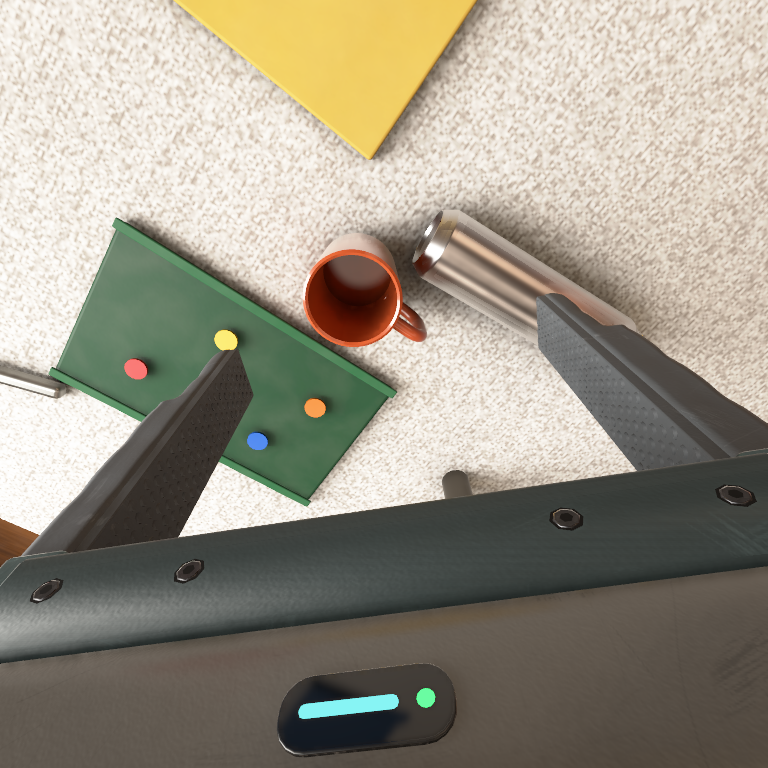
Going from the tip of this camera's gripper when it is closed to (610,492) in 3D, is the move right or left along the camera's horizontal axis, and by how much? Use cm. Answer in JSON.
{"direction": "right", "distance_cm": 3.3}

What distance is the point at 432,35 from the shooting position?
1.180 feet

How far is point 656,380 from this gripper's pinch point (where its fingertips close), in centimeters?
11.2

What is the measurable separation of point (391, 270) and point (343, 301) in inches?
4.55

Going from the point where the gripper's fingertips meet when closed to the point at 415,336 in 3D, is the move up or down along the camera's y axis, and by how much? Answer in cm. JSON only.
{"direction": "up", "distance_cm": 2.3}

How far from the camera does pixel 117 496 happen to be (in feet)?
0.39

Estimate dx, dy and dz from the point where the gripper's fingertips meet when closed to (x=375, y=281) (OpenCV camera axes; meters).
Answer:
(-0.010, -0.081, 0.241)

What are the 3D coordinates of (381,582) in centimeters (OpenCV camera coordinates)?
(0.0, 2.8, 6.6)

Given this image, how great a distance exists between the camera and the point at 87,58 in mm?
375

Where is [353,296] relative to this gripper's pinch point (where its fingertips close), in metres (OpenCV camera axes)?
(-0.031, -0.068, 0.247)

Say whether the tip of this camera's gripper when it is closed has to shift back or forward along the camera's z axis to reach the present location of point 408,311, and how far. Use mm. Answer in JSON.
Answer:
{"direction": "forward", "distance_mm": 227}

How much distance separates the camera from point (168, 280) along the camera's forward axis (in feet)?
1.45

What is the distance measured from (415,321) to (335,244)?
9.7 centimetres

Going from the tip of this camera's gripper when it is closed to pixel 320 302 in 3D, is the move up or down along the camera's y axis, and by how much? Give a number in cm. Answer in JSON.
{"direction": "up", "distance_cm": 5.4}

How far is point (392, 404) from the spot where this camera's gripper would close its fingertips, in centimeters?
30.8

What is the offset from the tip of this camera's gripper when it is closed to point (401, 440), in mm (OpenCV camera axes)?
(18, 79, 325)

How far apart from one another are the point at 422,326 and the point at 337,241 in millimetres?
102

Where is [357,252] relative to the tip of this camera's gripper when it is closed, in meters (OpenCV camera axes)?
(-0.021, -0.080, 0.136)

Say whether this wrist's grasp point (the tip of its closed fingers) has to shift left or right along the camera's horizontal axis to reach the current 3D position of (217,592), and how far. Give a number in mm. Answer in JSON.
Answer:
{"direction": "left", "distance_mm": 26}

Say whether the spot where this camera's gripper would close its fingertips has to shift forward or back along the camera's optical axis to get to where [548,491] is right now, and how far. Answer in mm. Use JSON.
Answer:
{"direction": "back", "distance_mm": 132}
